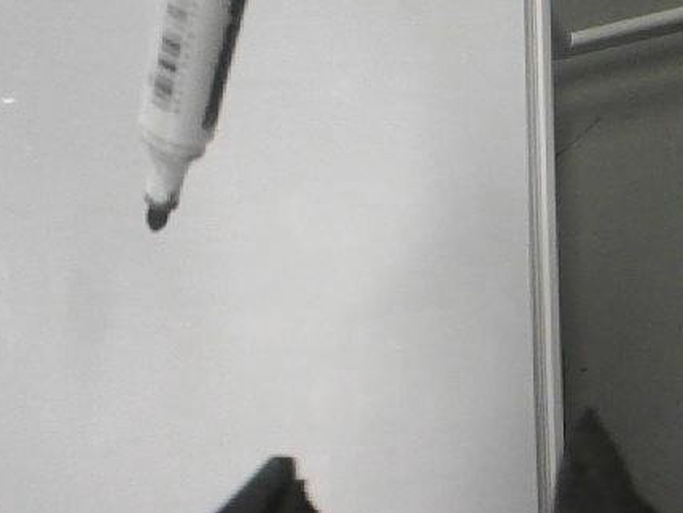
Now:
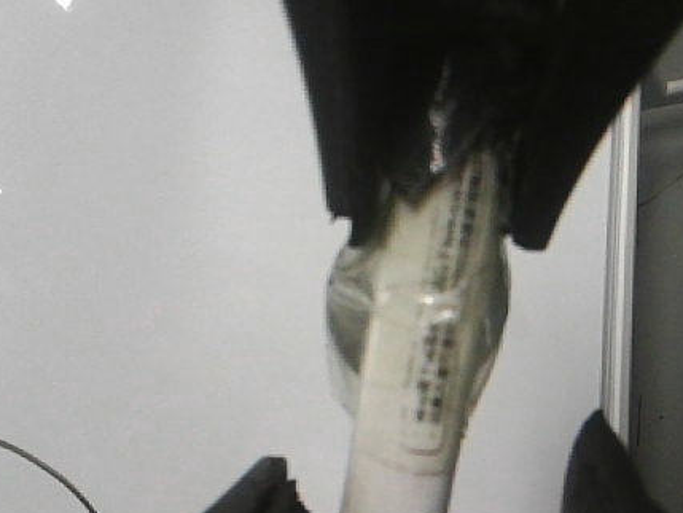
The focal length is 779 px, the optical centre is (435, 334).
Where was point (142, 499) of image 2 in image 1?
out of view
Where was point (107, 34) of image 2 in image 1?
out of view
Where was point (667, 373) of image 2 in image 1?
[588, 326]
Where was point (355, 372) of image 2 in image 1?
moved
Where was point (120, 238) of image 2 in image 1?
[23, 335]
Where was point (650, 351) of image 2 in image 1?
[570, 305]
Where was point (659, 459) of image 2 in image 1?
[585, 411]
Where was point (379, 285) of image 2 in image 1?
moved
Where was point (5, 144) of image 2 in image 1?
out of view
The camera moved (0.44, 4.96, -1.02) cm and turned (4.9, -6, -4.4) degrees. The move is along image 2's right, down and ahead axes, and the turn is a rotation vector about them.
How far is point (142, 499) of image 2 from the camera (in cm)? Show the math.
In image 1: out of view, so can't triangulate
Estimated depth ≈ 28.1 cm
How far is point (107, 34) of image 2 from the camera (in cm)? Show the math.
In image 1: out of view, so can't triangulate
Estimated depth ≈ 29.9 cm
